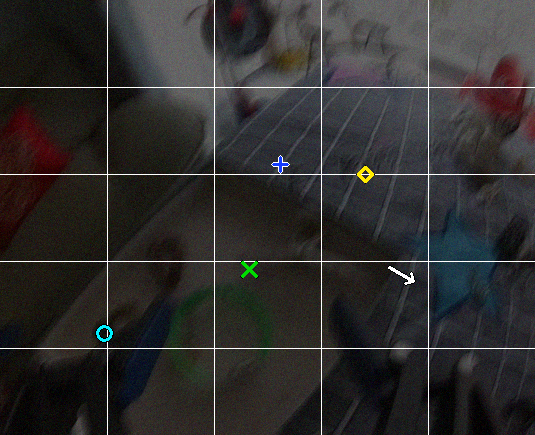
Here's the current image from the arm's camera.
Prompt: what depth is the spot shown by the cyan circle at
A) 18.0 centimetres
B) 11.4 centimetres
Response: A

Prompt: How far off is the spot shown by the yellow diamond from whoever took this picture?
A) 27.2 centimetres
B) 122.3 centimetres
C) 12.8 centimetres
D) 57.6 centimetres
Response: A

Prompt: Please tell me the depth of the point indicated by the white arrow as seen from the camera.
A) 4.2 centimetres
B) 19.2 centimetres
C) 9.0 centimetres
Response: B

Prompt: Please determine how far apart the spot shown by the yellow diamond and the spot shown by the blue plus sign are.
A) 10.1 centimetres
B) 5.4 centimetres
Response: A

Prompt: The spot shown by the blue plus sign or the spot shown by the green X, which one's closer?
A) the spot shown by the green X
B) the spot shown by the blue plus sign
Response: A

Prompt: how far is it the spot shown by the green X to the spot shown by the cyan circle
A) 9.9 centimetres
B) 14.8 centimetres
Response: B

